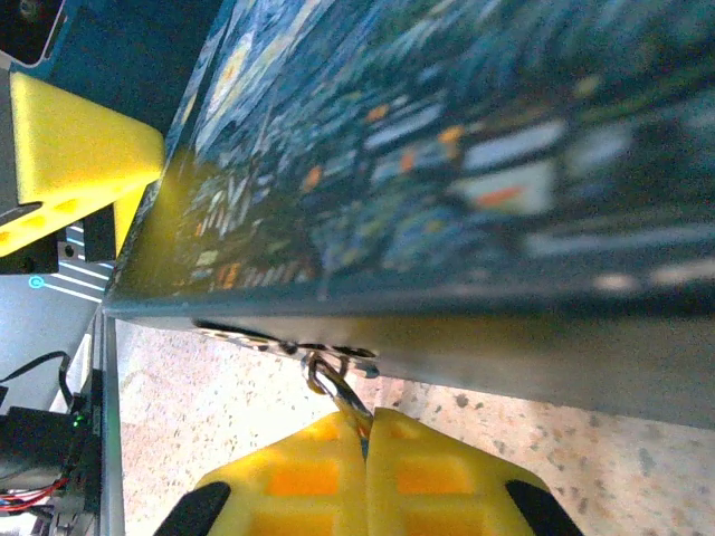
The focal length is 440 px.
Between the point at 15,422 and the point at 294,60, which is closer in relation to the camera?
the point at 294,60

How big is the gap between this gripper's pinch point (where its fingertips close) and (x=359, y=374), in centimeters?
5.1

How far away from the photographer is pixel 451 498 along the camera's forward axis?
0.060 metres

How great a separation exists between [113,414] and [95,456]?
33 millimetres

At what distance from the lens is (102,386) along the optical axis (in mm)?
438

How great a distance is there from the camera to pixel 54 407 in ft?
2.051

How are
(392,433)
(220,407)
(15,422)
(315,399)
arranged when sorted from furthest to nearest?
(15,422) → (220,407) → (315,399) → (392,433)

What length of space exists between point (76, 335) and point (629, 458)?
0.751m

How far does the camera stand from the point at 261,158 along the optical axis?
0.062m

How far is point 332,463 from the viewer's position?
0.071m

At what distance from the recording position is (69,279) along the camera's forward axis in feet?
2.061

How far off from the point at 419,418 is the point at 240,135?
0.086m

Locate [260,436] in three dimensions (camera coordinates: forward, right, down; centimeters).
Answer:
(17.8, -4.0, 6.7)

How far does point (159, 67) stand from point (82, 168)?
0.586 meters

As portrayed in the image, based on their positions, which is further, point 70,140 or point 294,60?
point 70,140

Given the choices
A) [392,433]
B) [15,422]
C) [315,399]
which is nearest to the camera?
[392,433]

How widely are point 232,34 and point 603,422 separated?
132 millimetres

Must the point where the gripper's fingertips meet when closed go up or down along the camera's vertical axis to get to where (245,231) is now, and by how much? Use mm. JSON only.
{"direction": "up", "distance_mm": 40}

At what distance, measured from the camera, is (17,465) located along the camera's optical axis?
338mm

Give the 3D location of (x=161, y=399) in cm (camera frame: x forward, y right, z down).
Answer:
(28.8, -13.1, 8.4)

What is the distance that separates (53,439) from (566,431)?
41.3 cm

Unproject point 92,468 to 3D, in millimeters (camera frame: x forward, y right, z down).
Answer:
(345, -213, 156)

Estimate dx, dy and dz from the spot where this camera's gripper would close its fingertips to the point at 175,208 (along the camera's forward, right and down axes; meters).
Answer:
(0.003, -0.042, -0.049)

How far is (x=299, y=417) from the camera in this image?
0.532 ft

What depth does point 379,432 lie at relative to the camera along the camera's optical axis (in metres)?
0.080

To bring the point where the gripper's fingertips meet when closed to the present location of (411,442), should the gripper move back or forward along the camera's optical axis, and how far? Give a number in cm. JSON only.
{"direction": "back", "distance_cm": 1.7}

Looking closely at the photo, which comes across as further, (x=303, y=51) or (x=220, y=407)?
(x=220, y=407)
